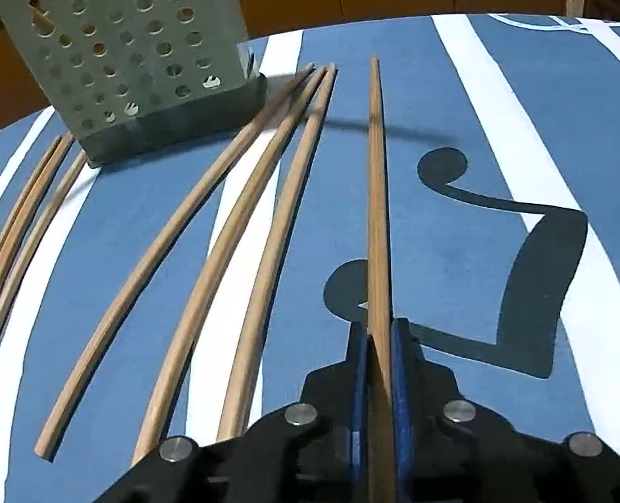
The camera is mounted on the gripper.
Q: Assess if point [153, 139] is at a larger distance from the camera than point [559, 216].
A: Yep.
Q: Assess if point [302, 271] is at a larger distance from the camera than point [210, 212].
A: Nope.
Q: Assess if point [90, 57] is at a larger distance from the camera than point [501, 40].
A: Nope.
Q: From this vantage point, how far off is point [348, 263]?
A: Approximately 0.156m.
